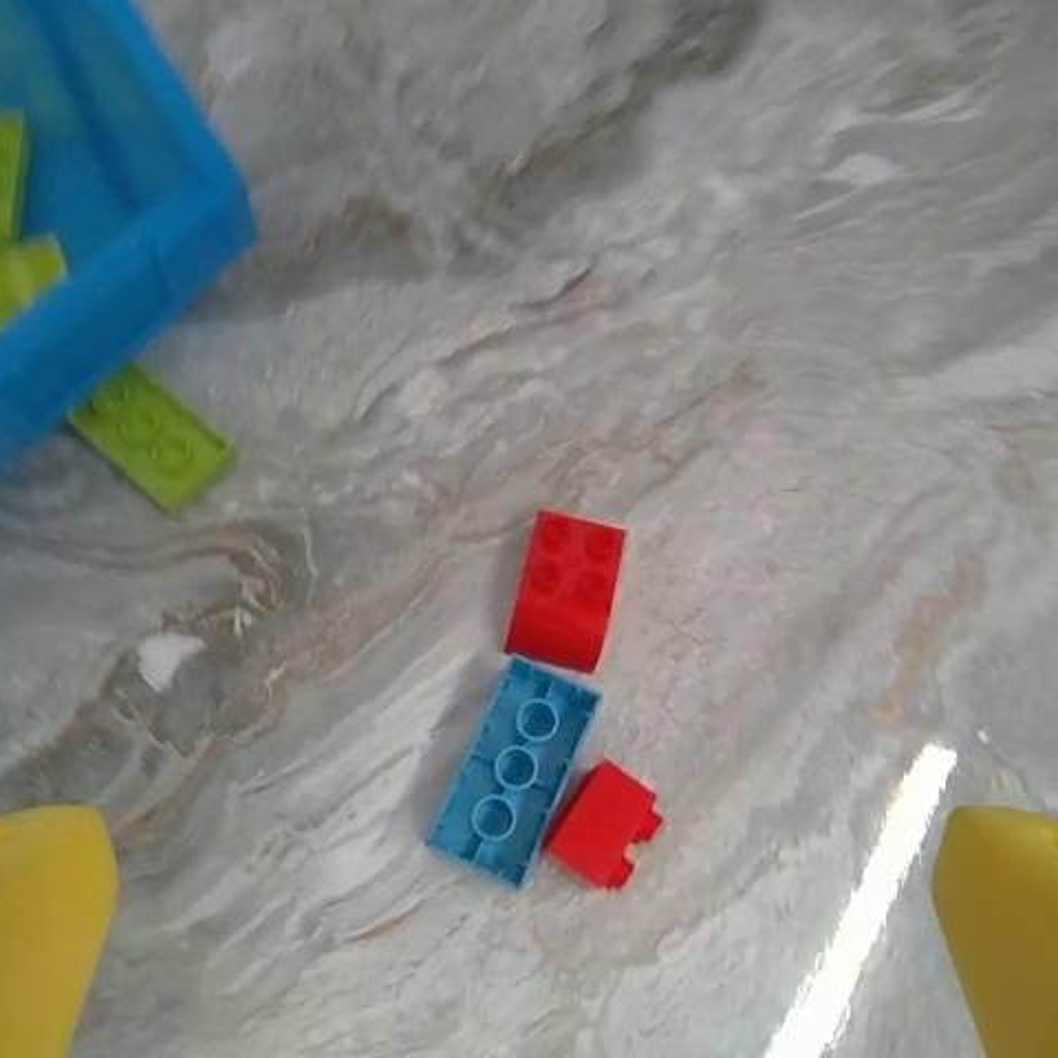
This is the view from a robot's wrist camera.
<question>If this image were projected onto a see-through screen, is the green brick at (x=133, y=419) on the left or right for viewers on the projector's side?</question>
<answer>left</answer>
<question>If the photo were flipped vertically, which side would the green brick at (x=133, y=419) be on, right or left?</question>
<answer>left</answer>
